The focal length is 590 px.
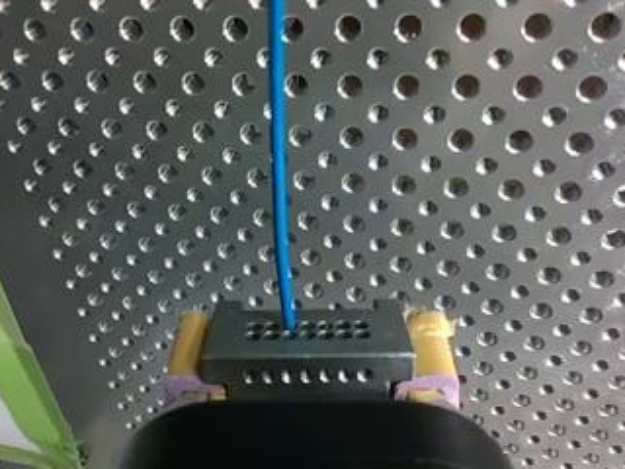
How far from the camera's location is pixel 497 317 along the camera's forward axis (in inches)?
10.33

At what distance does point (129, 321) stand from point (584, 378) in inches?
9.03

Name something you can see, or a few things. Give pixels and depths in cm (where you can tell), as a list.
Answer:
- cable (280,176)
- table (522,196): 22.5 cm
- black connector (303,342)

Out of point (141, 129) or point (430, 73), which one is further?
point (141, 129)

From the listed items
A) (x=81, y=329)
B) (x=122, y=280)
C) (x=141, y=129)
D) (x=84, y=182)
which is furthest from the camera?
(x=81, y=329)

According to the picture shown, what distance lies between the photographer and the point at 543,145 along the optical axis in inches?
8.34

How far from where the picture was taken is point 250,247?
26.7cm

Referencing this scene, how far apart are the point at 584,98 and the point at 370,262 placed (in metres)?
0.10

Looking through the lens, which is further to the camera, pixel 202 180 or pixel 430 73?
pixel 202 180

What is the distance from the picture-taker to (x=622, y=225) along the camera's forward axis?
0.22m

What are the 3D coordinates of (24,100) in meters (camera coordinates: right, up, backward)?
(-0.119, 0.055, -0.245)

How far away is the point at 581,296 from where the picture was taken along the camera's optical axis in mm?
247

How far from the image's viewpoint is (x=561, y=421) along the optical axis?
0.964ft

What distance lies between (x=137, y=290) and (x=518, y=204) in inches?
7.39

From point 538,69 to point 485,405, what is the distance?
0.17 m

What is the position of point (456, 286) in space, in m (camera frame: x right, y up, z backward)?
(0.063, -0.023, -0.257)

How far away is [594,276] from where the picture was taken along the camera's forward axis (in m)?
0.24

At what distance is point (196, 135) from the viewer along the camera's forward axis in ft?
0.78
